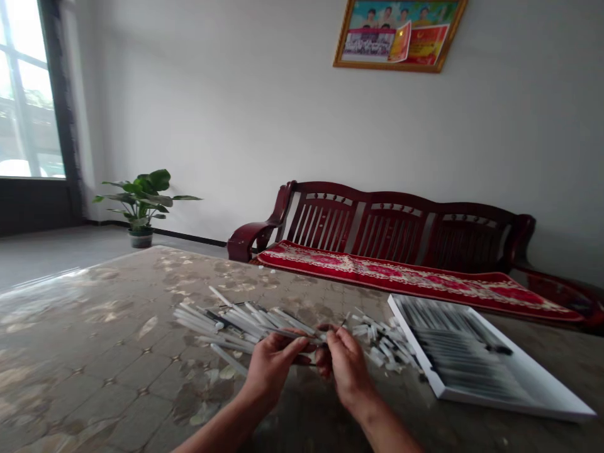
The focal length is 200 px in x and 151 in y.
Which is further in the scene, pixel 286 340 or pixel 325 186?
pixel 325 186

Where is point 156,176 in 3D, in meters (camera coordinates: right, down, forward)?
(-1.113, -0.512, 1.569)

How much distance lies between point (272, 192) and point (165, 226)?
3.273 ft

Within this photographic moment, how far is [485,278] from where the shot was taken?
1293 millimetres

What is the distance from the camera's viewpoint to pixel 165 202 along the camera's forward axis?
1.426 metres

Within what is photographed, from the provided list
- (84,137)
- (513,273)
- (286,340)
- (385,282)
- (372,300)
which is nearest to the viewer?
(286,340)

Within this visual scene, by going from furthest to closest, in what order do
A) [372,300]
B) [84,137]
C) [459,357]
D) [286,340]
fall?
[84,137]
[372,300]
[459,357]
[286,340]

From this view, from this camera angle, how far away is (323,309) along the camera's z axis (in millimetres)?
541

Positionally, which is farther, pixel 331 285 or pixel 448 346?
pixel 331 285

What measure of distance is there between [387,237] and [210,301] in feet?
4.126

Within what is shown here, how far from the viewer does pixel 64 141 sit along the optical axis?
1.827 metres

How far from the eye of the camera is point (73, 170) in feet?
6.337

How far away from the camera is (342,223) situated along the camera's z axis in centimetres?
146.6

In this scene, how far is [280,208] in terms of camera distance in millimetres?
1524

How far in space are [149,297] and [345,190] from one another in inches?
52.57

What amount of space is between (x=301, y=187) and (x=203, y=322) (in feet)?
4.184

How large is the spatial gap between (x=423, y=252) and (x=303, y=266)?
94.0 cm

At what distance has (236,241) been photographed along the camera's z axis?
102.1cm

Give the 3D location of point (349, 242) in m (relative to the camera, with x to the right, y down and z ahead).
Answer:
(0.358, 0.153, 1.447)

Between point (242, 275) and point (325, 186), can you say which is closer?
point (242, 275)

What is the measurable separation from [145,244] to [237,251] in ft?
4.184

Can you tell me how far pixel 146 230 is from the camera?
1.811 meters

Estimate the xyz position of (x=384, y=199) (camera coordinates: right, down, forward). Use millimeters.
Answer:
(614, -272, 1421)
